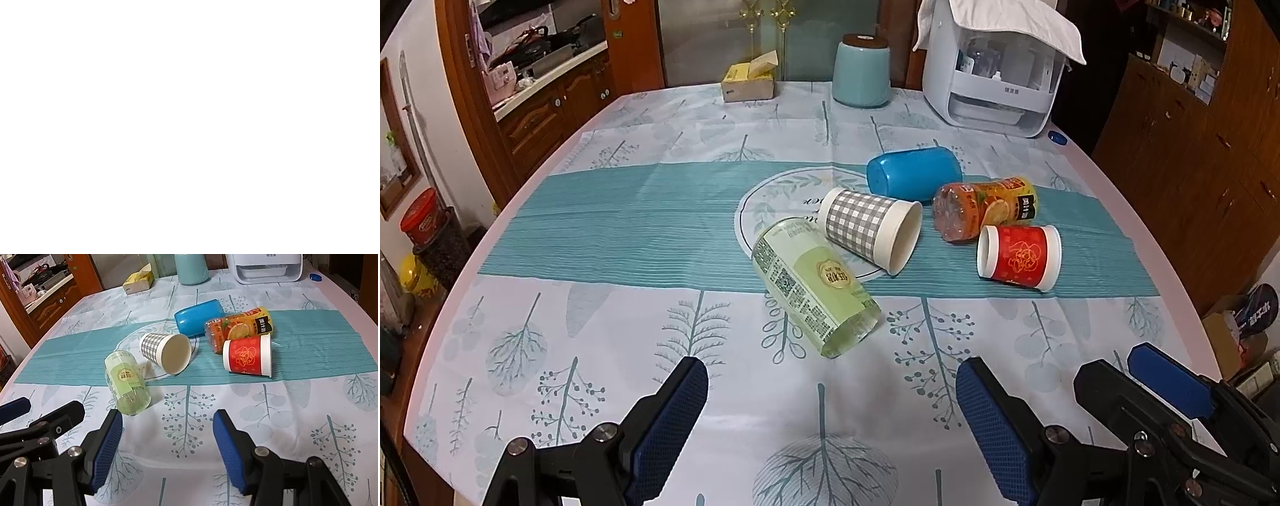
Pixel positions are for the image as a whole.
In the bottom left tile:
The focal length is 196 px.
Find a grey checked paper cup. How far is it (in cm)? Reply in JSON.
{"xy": [166, 348], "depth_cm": 32.4}
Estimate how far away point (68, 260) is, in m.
0.82
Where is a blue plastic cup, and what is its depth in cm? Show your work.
Position in the image: (199, 316)
Opposite edges: (177, 328), (224, 311)
Apparent span = √((224 − 177)² + (328 − 311)²) = 50 px
Physical span ≈ 10.4 cm
Depth = focal length × physical span / apparent span = 196 × 10.4 / 50 = 40.8 cm
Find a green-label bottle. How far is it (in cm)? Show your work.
Position in the image: (127, 381)
Opposite edges: (109, 388), (143, 376)
Apparent span = √((143 − 109)² + (388 − 376)²) = 36 px
Physical span ≈ 5.8 cm
Depth = focal length × physical span / apparent span = 196 × 5.8 / 36 = 31.6 cm
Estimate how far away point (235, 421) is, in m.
0.26
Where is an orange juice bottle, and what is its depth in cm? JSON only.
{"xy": [240, 328], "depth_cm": 33.2}
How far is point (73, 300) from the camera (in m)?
1.76
